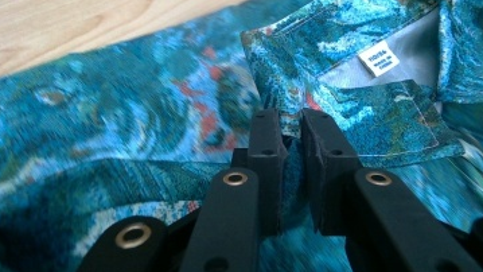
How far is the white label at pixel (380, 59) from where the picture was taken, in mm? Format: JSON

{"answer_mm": 132}

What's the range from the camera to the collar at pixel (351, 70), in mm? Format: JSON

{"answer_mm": 133}

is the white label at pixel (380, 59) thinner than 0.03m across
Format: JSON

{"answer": true}

